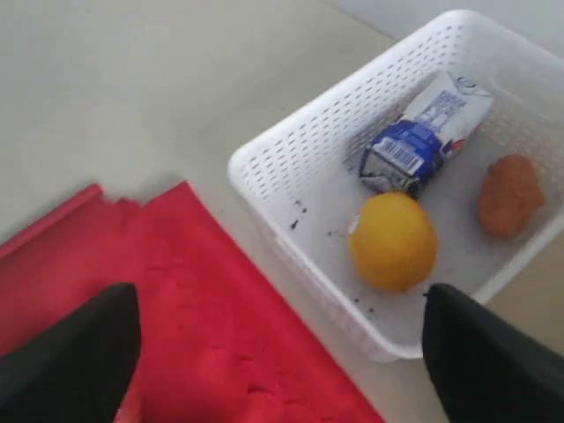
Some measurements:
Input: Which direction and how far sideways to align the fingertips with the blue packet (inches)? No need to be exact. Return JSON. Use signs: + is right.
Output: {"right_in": 4}
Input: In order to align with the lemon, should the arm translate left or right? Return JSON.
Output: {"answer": "right"}
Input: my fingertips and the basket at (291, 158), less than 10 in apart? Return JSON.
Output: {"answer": true}
